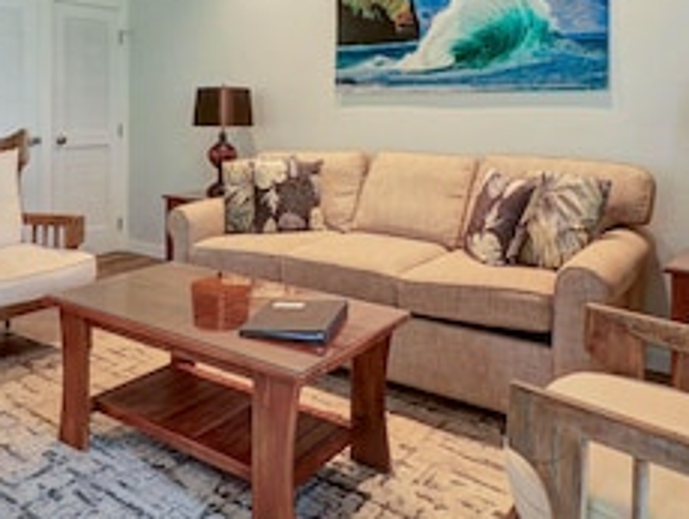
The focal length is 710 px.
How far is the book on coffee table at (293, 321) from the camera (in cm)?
202.1
